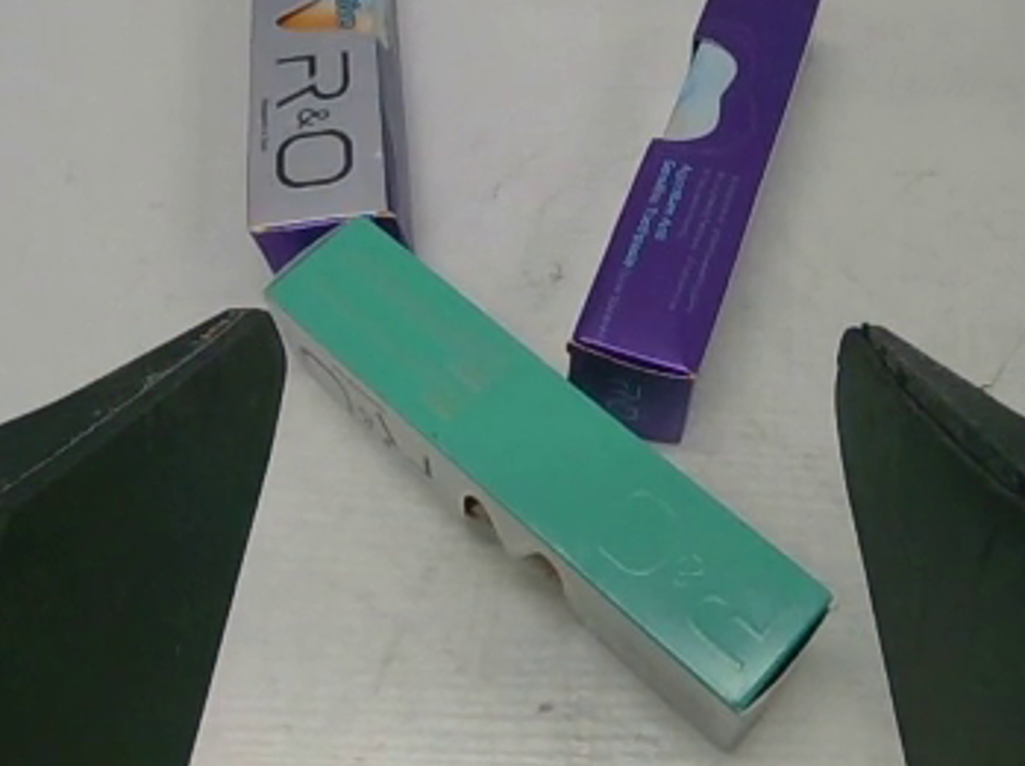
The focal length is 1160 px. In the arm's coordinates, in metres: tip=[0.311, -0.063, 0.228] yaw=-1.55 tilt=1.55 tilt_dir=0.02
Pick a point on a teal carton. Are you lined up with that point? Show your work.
Teal carton: pixel (706, 611)
Spot straight below the gripper: (579, 752)
Offset right in the image ≈ 0.032 m
Offset up in the image ≈ 0.022 m
Image right, in the arm's axes = (cos(yaw), sin(yaw)) = (cos(-1.55), sin(-1.55)) = (0.021, -1.000)
Image up, in the arm's axes = (-sin(yaw), cos(yaw)) = (1.000, 0.021)
Move = offset right × image right + offset up × image up = 0.032 × (0.021, -1.000) + 0.022 × (1.000, 0.021) = (0.023, -0.032) m
New position = tip + move = (0.311, -0.063) + (0.023, -0.032) = (0.334, -0.095) m
Length of the move = √(0.023² + (-0.032)²) = 0.039 m
Lined up (within 0.02 m)? 0.039 ≥ 0.02, so no
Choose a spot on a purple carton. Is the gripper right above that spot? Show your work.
Purple carton: pixel (641, 336)
Spot straight below the gripper: (579, 752)
Offset right in the image ≈ 0.017 m
Offset up in the image ≈ 0.103 m
Image right, in the arm's axes = (cos(yaw), sin(yaw)) = (cos(-1.55), sin(-1.55)) = (0.021, -1.000)
Image up, in the arm's axes = (-sin(yaw), cos(yaw)) = (1.000, 0.021)
Move = offset right × image right + offset up × image up = 0.017 × (0.021, -1.000) + 0.103 × (1.000, 0.021) = (0.103, -0.015) m
New position = tip + move = (0.311, -0.063) + (0.103, -0.015) = (0.414, -0.078) m
Length of the move = √(0.103² + (-0.015)²) = 0.104 m
Lined up (within 0.02 m)? 0.104 ≥ 0.02, so no
